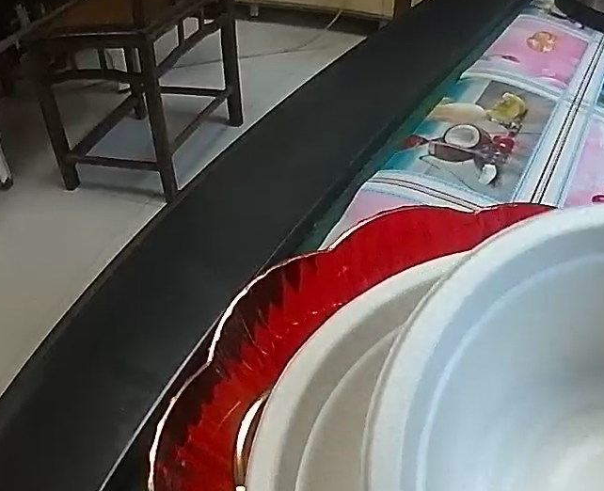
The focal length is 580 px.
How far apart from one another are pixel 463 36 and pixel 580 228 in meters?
0.334

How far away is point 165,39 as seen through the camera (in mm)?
1323

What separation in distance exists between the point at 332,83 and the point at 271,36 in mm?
1997

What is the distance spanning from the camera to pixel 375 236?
0.177m

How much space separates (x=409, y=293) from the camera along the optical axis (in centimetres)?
14.5

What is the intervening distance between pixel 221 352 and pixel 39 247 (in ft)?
4.664

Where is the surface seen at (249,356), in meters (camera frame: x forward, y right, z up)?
(0.153, -0.014, -0.029)

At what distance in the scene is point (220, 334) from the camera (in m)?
0.151

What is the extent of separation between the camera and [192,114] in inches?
67.78

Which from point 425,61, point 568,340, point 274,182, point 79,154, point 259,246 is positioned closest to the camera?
point 568,340

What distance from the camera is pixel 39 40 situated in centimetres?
127.6

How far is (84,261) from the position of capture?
1350mm

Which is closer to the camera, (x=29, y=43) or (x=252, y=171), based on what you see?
(x=252, y=171)

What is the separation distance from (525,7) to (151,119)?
3.366 ft

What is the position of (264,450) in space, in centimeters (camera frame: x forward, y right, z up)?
(11.7, -0.9, -4.2)

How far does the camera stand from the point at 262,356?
154mm

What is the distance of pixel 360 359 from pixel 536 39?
37.4 centimetres

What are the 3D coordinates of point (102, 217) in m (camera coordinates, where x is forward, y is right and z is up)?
(1.460, -0.522, 0.093)

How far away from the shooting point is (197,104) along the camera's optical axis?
1.764 metres

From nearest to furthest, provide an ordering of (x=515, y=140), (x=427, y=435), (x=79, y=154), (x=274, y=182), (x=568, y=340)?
1. (x=427, y=435)
2. (x=568, y=340)
3. (x=274, y=182)
4. (x=515, y=140)
5. (x=79, y=154)

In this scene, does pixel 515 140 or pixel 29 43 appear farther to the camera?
pixel 29 43

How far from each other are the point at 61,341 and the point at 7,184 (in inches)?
64.67
